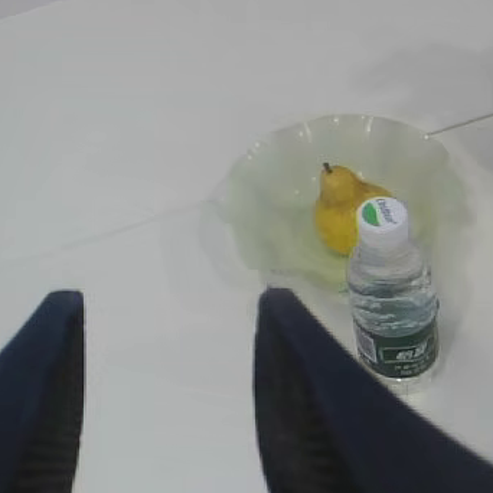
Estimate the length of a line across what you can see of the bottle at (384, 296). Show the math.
Real span ≈ 5.4 cm
Edge pixels: (351, 302), (432, 288)
Span in pixels = √((432 - 351)² + (302 - 288)²) = 82 px
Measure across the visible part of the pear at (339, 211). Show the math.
Real span ≈ 6.8 cm
Edge pixels: (323, 241), (358, 177)
Span in pixels = √((358 - 323)² + (241 - 177)²) = 73 px
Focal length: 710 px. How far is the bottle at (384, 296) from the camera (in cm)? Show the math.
Distance = focal length · real span / span in pixels = 710 · 5.4 / 82 = 46.8 cm
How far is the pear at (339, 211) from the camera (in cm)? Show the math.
Distance = focal length · real span / span in pixels = 710 · 6.8 / 73 = 66.1 cm
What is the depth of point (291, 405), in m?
0.095
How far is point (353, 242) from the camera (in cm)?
62.8
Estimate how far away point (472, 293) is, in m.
0.597
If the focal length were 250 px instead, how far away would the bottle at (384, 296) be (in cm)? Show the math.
Distance = focal length · real span / span in pixels = 250 · 5.4 / 82 = 16.5 cm
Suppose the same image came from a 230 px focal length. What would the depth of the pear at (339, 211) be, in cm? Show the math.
Distance = focal length · real span / span in pixels = 230 · 6.8 / 73 = 21.4 cm
